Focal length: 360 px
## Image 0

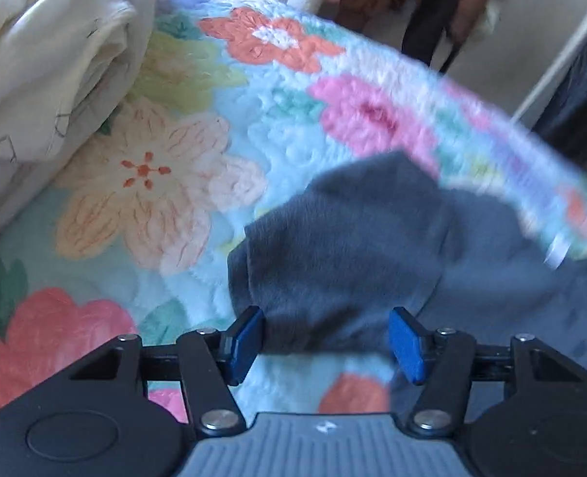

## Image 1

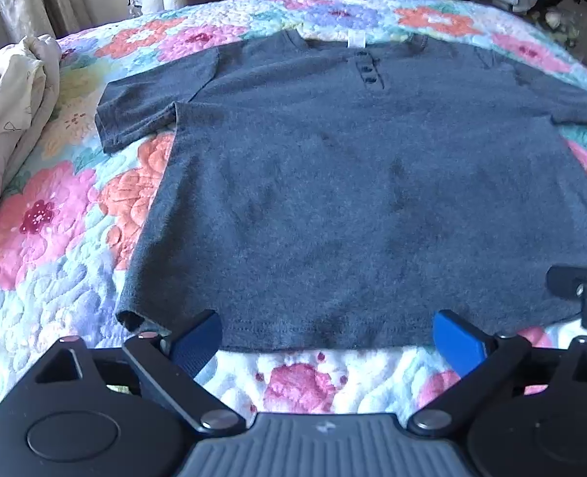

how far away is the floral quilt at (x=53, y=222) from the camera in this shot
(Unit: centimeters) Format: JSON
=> {"result_cm": 29.7}
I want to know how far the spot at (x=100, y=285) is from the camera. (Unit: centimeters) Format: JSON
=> {"result_cm": 24.8}
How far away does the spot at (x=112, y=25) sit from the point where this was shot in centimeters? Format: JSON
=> {"result_cm": 67.6}
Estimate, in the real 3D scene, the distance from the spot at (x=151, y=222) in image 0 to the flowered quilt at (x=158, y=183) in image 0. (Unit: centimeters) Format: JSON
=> {"result_cm": 3.2}
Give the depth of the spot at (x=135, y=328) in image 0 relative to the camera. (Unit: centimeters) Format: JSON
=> {"result_cm": 16.3}
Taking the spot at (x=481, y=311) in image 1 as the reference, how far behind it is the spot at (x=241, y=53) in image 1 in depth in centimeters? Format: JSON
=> {"result_cm": 23.9}
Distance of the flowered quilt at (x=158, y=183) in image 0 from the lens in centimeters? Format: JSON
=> {"result_cm": 21.9}
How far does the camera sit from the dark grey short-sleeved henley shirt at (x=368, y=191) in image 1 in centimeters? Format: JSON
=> {"result_cm": 28.5}
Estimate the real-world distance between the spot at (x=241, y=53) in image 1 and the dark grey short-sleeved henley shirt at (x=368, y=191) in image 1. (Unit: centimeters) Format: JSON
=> {"result_cm": 31.0}
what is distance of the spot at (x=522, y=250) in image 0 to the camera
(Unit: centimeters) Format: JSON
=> {"result_cm": 30.5}
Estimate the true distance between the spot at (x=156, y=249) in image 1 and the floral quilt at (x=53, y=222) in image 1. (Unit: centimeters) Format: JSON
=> {"result_cm": 15.0}
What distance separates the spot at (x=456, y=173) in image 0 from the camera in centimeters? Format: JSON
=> {"result_cm": 35.3}
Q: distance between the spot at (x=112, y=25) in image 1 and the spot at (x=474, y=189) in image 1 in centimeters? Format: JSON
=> {"result_cm": 84.8}
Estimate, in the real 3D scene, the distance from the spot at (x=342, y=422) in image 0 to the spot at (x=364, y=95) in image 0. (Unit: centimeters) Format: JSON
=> {"result_cm": 37.3}
